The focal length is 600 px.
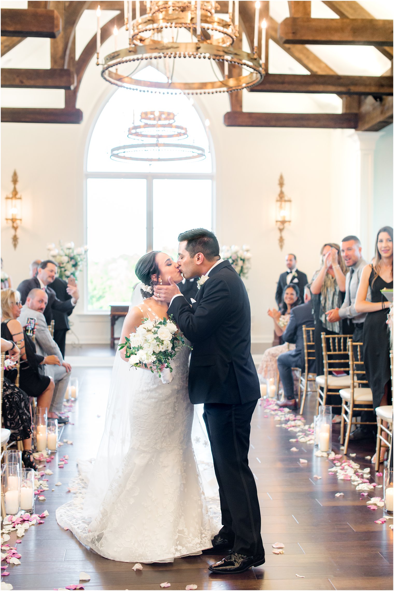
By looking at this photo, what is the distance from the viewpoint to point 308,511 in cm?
405

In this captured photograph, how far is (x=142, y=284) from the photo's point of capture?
140 inches

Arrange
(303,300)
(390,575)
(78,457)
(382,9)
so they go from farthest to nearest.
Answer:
(303,300), (382,9), (78,457), (390,575)

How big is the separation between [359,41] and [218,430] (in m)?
5.66

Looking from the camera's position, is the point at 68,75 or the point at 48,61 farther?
the point at 48,61

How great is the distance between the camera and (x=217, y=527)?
3.60 meters

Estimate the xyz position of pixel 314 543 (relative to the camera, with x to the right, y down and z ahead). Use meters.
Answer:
(0.69, 1.46, 3.55)

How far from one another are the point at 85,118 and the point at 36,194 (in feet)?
6.30

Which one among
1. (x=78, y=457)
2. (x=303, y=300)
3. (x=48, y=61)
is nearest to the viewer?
(x=78, y=457)

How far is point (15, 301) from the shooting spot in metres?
5.09

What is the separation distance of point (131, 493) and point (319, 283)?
3.73m

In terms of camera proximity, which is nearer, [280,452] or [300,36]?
[280,452]

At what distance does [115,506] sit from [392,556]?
1580 millimetres

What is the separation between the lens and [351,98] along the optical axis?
1089 cm

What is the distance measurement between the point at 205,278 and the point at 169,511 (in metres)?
1.32

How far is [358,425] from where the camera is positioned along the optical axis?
20.4 feet

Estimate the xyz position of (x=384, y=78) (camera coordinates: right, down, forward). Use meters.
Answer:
(2.79, -3.22, 8.94)

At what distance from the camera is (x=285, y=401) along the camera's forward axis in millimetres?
7289

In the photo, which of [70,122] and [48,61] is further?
[48,61]

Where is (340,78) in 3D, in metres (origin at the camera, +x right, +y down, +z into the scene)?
(2.12, -3.22, 8.93)

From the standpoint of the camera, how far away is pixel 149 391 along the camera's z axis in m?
3.42

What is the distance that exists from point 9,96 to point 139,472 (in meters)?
11.4

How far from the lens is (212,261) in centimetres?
327
